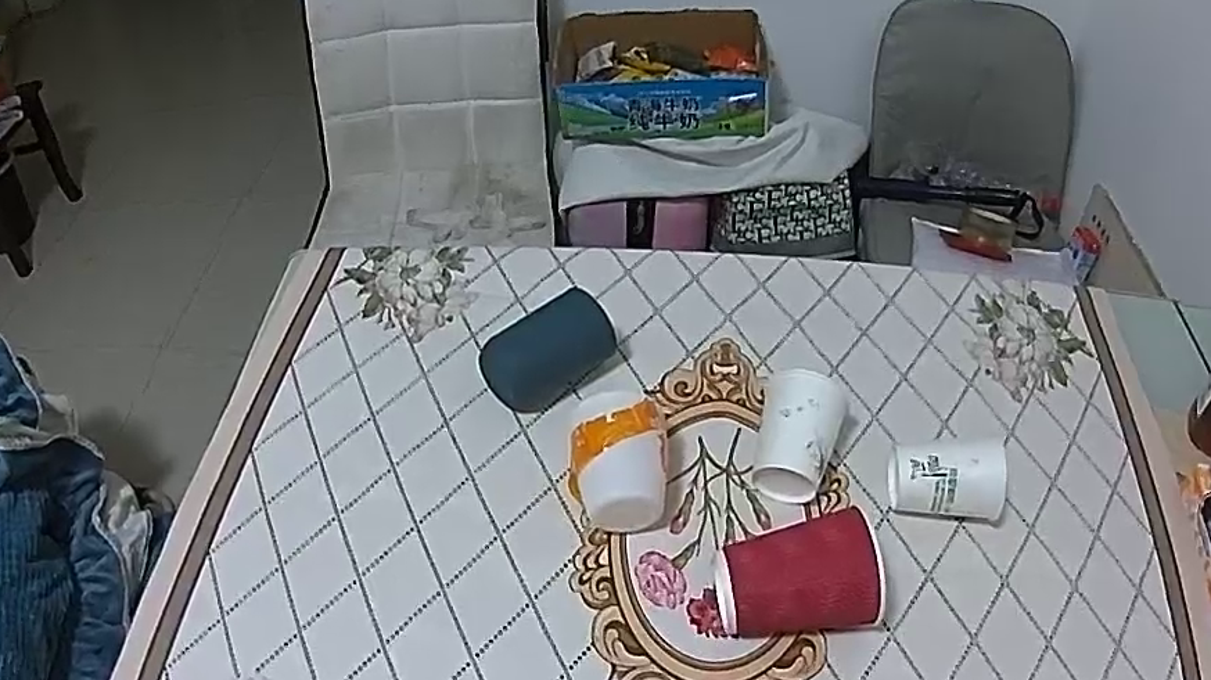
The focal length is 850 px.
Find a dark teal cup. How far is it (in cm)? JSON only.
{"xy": [546, 345], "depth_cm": 71.1}
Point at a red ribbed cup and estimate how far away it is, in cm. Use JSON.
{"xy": [804, 569], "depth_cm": 55.1}
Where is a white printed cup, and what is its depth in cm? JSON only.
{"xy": [947, 479], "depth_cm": 61.0}
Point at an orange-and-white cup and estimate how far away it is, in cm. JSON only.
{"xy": [621, 457], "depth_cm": 62.4}
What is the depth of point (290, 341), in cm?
80.2
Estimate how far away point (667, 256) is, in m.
0.858
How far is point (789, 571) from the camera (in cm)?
55.4
